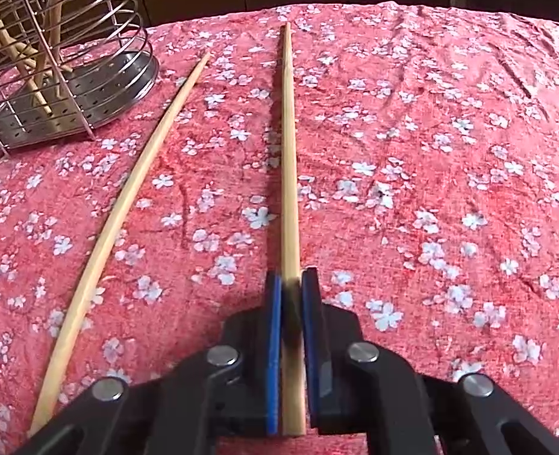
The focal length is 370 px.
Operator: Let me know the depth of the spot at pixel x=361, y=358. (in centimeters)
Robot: About 7.9 centimeters from the camera.
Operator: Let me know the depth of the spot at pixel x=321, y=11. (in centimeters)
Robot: About 26.2 centimeters from the camera.
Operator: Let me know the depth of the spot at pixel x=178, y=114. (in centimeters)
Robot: About 19.7 centimeters from the camera.
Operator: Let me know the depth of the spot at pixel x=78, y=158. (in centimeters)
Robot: About 18.6 centimeters from the camera.
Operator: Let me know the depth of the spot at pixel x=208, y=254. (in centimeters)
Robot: About 14.3 centimeters from the camera.
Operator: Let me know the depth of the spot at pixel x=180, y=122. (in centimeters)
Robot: About 19.3 centimeters from the camera.
